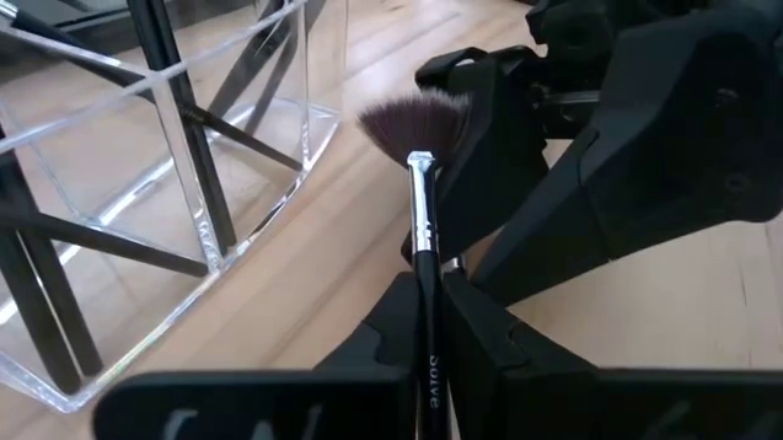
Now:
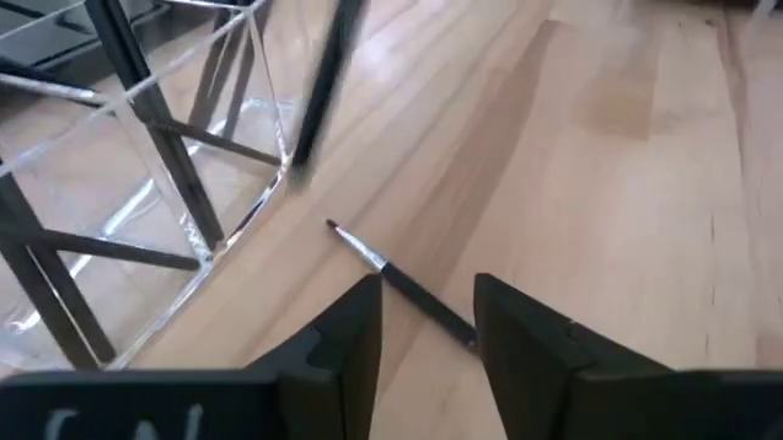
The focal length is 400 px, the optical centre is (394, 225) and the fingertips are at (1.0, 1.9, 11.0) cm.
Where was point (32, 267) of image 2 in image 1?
[19, 255]
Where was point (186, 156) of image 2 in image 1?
[205, 147]
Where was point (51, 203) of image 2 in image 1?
[42, 182]
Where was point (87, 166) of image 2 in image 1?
[89, 146]
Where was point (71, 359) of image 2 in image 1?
[49, 369]
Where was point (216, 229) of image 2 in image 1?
[230, 233]
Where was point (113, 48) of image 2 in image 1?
[144, 20]
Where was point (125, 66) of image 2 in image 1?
[154, 41]
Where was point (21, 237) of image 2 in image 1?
[13, 221]
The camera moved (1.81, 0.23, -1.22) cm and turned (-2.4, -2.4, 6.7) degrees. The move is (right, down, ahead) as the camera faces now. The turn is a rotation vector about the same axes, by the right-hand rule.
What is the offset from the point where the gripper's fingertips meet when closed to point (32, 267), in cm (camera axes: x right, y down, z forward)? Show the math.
Same point in image 1: (19, 255)
Lens distortion: small
Corrected for the turn = (19, 255) rotated by (2.4, 2.4, -6.7) degrees = (56, 278)
Disparity in x = 56 − 32 = 24 px
Pixels from centre = 56 − 394 = -338 px
Depth = (focal length × move right − pixels from centre × move ahead) ÷ disparity = (400 × 1.81 − (-338) × (-1.22)) ÷ 24 = (724 − 412.36) ÷ 24 = 311.64 ÷ 24 = 13.0 cm
Right of the camera = (x − centre x) × depth ÷ focal length = (32 − 394) × 13.0 ÷ 400 = -11.8 cm
Down from the camera = (y − centre y) × depth ÷ focal length = (267 − 225) × 13.0 ÷ 400 = 1.4 cm
From the fingertips = (right, down, depth) − fingertips = (-11.8, 1.4, 13.0) − (1.0, 1.9, 11.0) = (-12.8, -0.5, 2.0) cm
Between the fingers? no
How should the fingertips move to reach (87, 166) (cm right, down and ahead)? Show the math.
Same point in image 1: (89, 146)
Lens distortion: small
Corrected for the turn = (89, 146) rotated by (2.4, 2.4, -6.7) degrees = (105, 166)
Disparity in x = 105 − 87 = 18 px
Pixels from centre = 105 − 394 = -289 px
Depth = (focal length × move right − pixels from centre × move ahead) ÷ disparity = (400 × 1.81 − (-289) × (-1.22)) ÷ 18 = (724 − 352.58) ÷ 18 = 371.42 ÷ 18 = 20.6 cm
Right of the camera ≈ -16.0 cm
Down from the camera ≈ -3.1 cm
From the fingertips = (right, down, depth) − fingertips = (-16.0, -3.1, 20.6) − (1.0, 1.9, 11.0) = (-17.0, -5.0, 9.6) cm
Between the fingers? no
